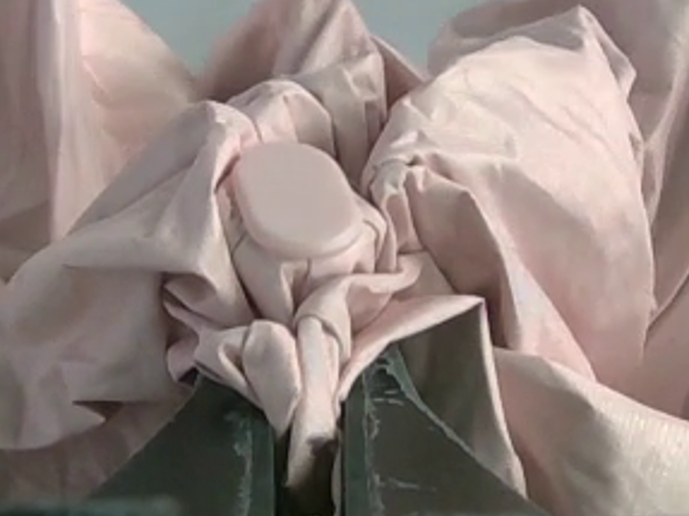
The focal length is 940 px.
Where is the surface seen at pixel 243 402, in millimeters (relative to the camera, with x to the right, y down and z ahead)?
(-12, 16, 108)

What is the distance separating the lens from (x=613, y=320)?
0.177 m

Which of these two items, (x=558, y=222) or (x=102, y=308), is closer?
(x=102, y=308)

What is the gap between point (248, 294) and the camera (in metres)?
0.121

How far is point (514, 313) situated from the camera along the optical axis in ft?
0.464

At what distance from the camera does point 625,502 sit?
0.458ft

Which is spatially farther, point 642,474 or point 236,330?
point 642,474

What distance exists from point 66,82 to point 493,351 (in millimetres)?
116

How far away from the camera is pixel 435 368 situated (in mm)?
136

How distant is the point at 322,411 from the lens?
0.345 feet

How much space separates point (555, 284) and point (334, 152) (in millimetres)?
46

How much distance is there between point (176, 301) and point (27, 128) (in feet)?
0.344

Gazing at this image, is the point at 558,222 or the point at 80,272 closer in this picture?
the point at 80,272

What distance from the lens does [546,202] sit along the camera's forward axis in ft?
0.511

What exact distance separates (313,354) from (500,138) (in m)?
0.059

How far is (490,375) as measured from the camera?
0.134 m

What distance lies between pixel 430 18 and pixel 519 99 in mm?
879

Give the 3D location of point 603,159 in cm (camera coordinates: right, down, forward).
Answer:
(4.7, -1.8, 17.0)

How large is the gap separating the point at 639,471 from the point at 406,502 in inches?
2.91

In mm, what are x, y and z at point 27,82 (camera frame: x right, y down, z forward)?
(-71, -39, 208)

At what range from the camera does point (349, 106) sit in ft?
0.502
